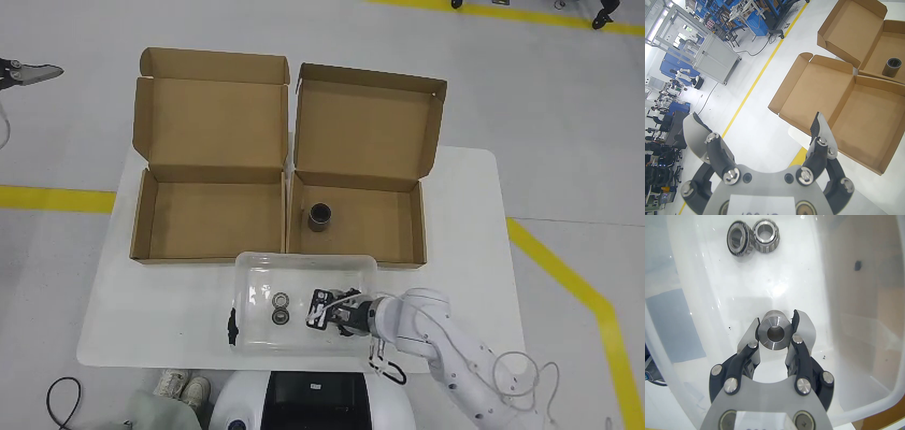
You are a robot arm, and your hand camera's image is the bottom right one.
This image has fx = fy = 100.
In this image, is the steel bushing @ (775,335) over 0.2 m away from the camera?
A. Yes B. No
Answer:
B
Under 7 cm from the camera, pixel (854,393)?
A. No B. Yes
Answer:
A
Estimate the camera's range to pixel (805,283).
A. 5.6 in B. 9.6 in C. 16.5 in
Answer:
A
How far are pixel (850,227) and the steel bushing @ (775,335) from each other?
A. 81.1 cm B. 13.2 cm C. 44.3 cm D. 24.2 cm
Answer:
B
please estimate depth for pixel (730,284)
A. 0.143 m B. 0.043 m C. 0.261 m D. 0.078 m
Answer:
A
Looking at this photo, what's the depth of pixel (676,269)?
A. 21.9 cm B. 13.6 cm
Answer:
B
